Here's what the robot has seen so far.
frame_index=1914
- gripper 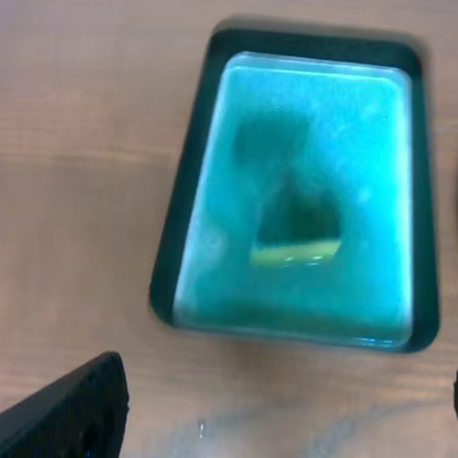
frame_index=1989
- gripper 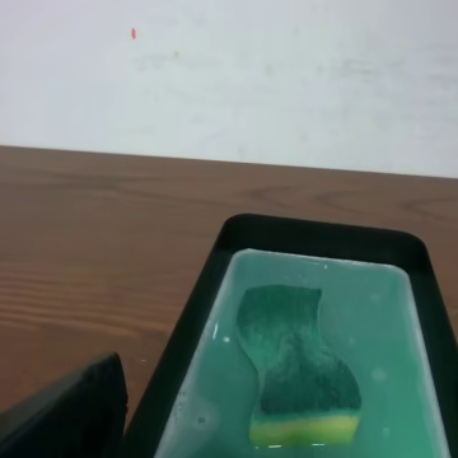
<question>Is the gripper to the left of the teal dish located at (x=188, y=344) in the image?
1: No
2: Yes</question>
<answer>1</answer>
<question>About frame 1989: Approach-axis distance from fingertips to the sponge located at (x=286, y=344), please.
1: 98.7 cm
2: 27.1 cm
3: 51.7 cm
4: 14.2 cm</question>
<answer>4</answer>
